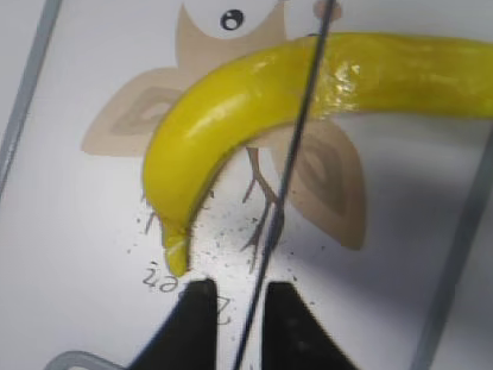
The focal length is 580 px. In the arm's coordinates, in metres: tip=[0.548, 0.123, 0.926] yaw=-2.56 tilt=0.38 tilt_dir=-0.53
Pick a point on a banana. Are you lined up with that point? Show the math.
Banana: pixel (345, 87)
Spot straight below the gripper: (293, 235)
Offset right in the picture ≈ 0.022 m
Offset up in the picture ≈ 0.064 m
Picture right, in the arm's axes = (cos(yaw), sin(yaw)) = (cos(-2.56), sin(-2.56)) = (-0.836, -0.549)
Picture up, in the arm's axes = (-sin(yaw), cos(yaw)) = (0.549, -0.836)
Move = offset right × picture right + offset up × picture up = 0.022 × (-0.836, -0.549) + 0.064 × (0.549, -0.836) = (0.017, -0.066) m
New position = tip + move = (0.548, 0.123) + (0.017, -0.066) = (0.565, 0.057) m
Length of the move = √(0.017² + (-0.066)²) = 0.068 m
Lined up (within 0.02 m)? 0.068 ≥ 0.02, so no
